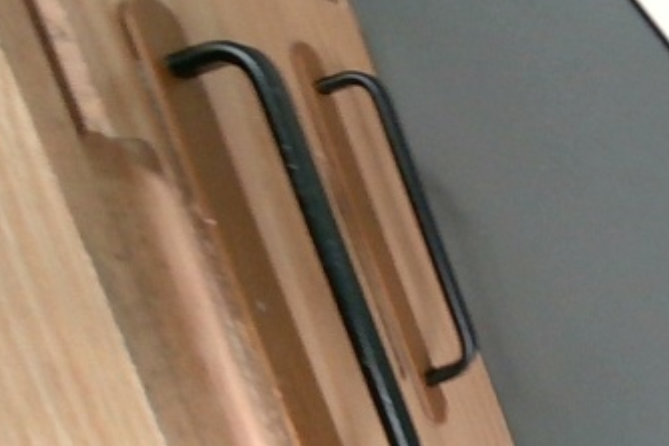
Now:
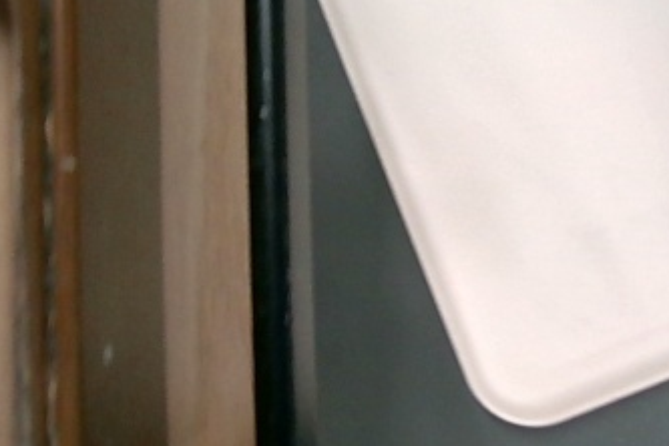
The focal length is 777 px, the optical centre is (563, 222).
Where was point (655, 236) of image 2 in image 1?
out of view
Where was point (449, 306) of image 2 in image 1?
out of view
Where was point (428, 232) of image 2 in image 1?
out of view
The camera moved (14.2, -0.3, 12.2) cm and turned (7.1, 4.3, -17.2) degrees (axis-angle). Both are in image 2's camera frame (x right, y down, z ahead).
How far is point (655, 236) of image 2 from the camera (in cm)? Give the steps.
Match in image 1: out of view, so can't triangulate
Estimated depth ≈ 39.0 cm
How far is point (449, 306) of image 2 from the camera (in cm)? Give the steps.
Match in image 1: out of view, so can't triangulate
Estimated depth ≈ 39.1 cm
